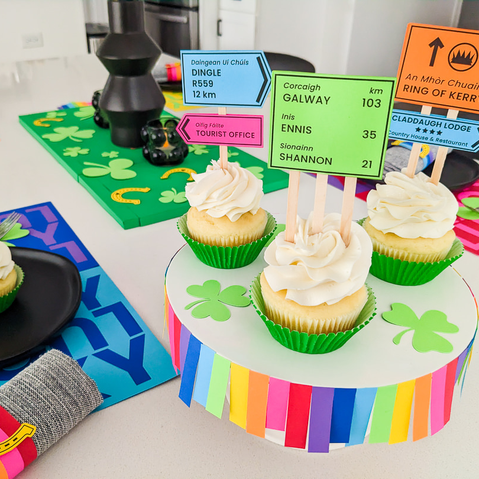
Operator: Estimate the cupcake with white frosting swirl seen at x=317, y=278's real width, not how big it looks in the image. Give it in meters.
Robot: Approx. 0.074 meters
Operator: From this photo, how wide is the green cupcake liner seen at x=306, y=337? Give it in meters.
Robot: Approx. 0.060 meters
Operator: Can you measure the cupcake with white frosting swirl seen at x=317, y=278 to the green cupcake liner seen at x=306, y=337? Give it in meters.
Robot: Approx. 0.035 meters
